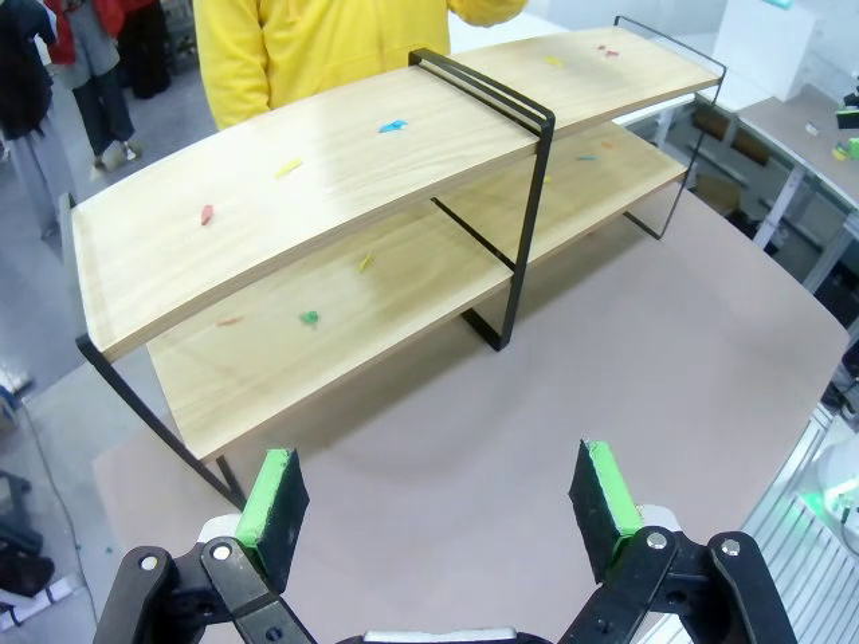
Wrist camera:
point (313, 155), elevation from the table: 13.3 inches.
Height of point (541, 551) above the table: 0.0 inches.
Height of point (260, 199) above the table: 13.3 inches.
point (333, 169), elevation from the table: 13.3 inches.
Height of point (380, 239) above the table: 6.2 inches.
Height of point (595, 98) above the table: 13.3 inches.
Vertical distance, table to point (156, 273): 13.3 inches.
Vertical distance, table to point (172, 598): 18.8 inches.
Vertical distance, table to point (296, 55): 12.8 inches.
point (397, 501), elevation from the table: 0.0 inches.
